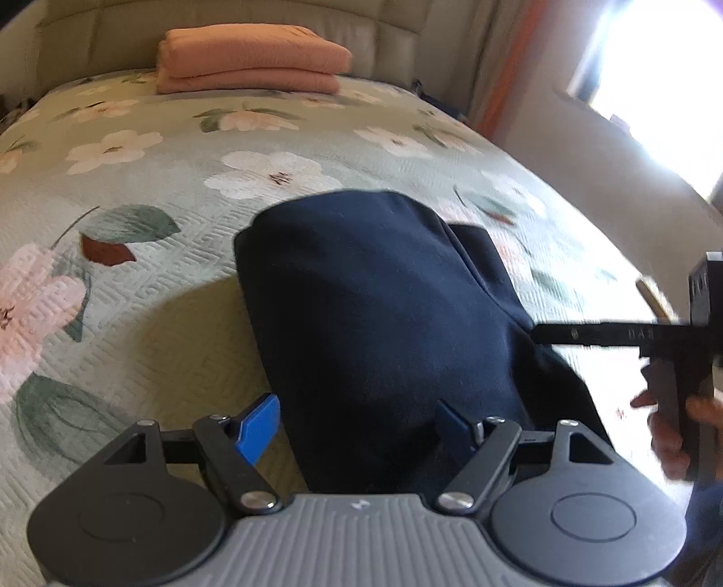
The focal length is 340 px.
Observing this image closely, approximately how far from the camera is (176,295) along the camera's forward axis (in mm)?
267

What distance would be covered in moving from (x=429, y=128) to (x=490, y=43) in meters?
1.199

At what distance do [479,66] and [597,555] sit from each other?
2.240 metres

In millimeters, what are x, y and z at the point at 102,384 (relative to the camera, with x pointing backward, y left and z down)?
(-192, 189, 48)

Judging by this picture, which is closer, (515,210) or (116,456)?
(116,456)

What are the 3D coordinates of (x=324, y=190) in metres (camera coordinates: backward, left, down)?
(-0.456, 0.050, -0.184)

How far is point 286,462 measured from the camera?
19.8 cm

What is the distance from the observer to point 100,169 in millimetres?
363

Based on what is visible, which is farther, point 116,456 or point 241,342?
point 241,342

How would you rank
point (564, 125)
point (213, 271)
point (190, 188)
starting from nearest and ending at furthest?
point (213, 271)
point (190, 188)
point (564, 125)

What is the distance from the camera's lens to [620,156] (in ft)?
3.657

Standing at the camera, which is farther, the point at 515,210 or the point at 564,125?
the point at 564,125

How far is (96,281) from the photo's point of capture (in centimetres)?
24.4

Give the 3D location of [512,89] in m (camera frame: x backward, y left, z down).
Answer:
(-1.489, -0.899, -1.357)

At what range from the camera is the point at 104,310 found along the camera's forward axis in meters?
0.229

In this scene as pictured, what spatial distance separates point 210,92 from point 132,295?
0.820m

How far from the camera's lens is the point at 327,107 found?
822 mm

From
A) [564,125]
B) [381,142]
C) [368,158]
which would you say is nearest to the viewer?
[368,158]

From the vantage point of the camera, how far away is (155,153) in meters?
0.427

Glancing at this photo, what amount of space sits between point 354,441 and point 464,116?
207.7cm

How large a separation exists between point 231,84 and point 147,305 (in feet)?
2.878

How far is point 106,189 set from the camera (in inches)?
13.17

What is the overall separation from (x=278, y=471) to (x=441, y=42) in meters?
2.288
